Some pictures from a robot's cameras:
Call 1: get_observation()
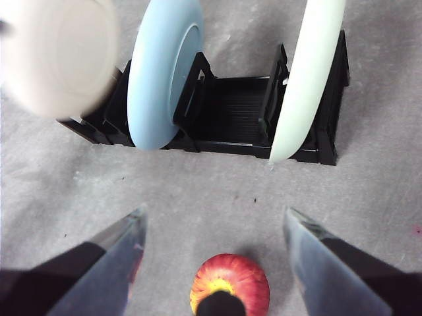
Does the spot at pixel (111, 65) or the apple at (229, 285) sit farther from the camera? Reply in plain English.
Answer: It would be the spot at pixel (111, 65).
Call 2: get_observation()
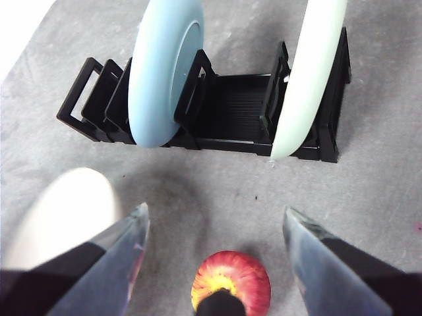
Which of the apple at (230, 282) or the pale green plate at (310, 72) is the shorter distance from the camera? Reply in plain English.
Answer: Looks like the pale green plate.
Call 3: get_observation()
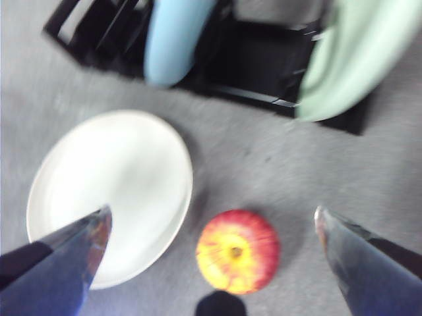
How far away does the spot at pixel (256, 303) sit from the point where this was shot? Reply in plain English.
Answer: Looks like 0.278 meters.
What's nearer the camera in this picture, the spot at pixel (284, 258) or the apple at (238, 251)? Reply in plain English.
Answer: That would be the apple at (238, 251).
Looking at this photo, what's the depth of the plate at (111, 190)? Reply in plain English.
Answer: That's 0.352 meters.
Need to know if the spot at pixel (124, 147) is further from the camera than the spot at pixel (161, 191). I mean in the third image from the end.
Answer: yes
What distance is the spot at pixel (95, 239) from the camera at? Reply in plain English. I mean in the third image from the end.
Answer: Its depth is about 0.097 meters.
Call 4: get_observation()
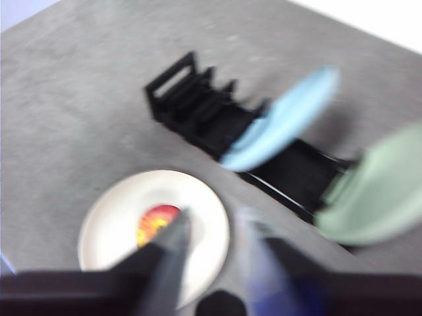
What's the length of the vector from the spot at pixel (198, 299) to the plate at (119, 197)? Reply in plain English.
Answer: Looks like 0.184 meters.
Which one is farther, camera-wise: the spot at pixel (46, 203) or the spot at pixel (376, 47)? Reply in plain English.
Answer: Farther: the spot at pixel (376, 47)
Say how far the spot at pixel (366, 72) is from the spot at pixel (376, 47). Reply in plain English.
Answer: I'd say 0.085 meters.
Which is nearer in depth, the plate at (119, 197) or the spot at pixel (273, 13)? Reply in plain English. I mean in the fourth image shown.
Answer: The plate at (119, 197) is closer to the camera.
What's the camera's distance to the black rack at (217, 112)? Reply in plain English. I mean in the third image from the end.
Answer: About 0.422 meters.
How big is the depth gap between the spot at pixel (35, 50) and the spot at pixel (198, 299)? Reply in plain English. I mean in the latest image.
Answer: Estimated 0.255 meters.
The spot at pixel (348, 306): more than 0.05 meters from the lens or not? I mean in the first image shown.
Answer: yes
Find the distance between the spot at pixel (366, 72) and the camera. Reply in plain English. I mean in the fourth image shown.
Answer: 0.598 meters, roughly.
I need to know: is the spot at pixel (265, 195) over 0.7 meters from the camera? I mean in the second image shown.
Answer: no
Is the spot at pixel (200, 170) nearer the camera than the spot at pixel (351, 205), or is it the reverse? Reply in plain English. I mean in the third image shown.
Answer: The spot at pixel (351, 205) is in front.
